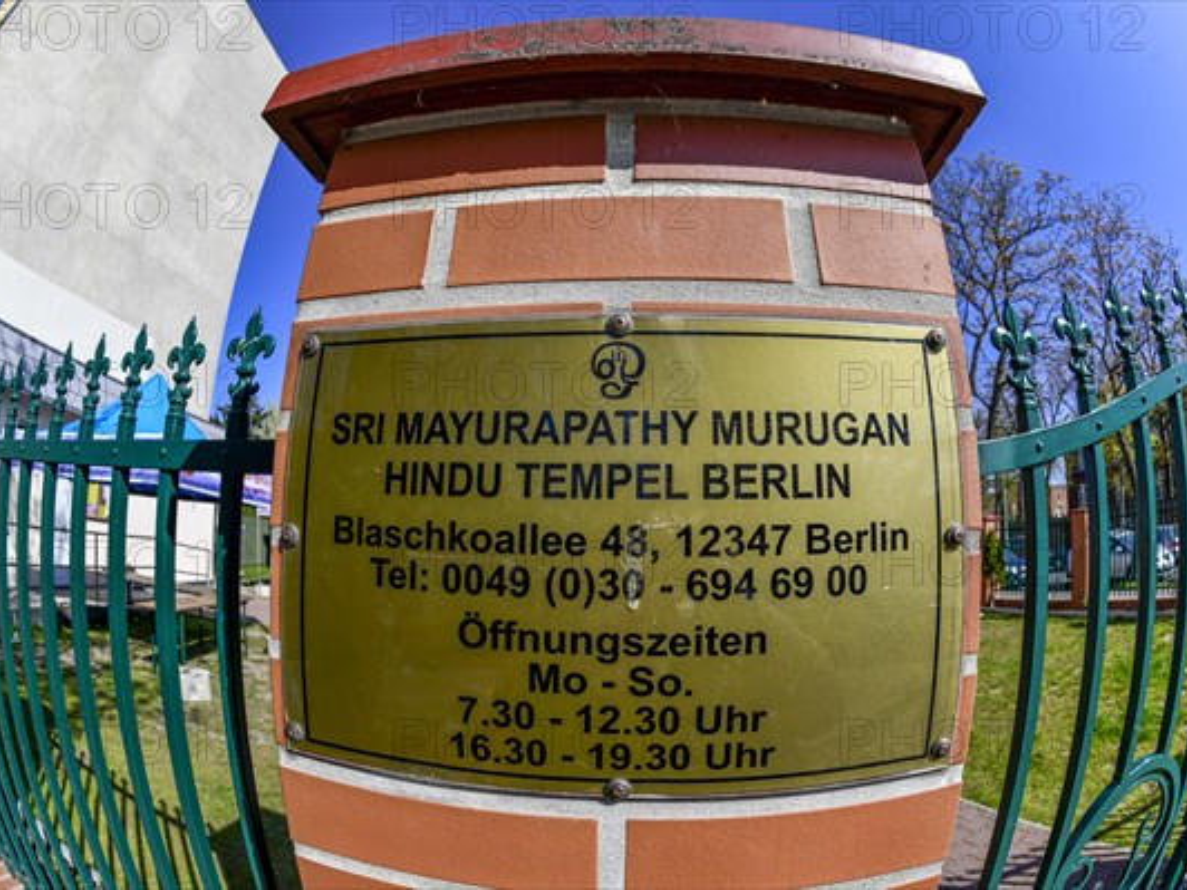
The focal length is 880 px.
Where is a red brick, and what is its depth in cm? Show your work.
Position in the image: (623, 239)
Edges: (454, 244), (784, 239)
Span in the image = √((784 − 454)² + (244 − 239)²) = 330 px
Actual span ≈ 24.4 cm
Distance from the camera = focal length × actual span ÷ span in the image = 880 × 24.4 ÷ 330 = 65.1 cm
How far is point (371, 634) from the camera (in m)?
0.650
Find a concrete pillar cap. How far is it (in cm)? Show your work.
Position in the image: (632, 79)
Edges: (277, 92), (967, 72)
Span in the image = √((967 − 277)² + (92 − 72)²) = 690 px
Actual span ≈ 51.4 cm
Distance from the camera = focal length × actual span ÷ span in the image = 880 × 51.4 ÷ 690 = 65.6 cm
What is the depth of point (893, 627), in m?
0.637
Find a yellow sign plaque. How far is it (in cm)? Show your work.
Position in the image: (623, 552)
Edges: (288, 552), (958, 552)
Span in the image = 958 − 288 = 670 px
Actual span ≈ 47.8 cm
Distance from the camera = focal length × actual span ÷ span in the image = 880 × 47.8 ÷ 670 = 62.8 cm
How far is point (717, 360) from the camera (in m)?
0.630
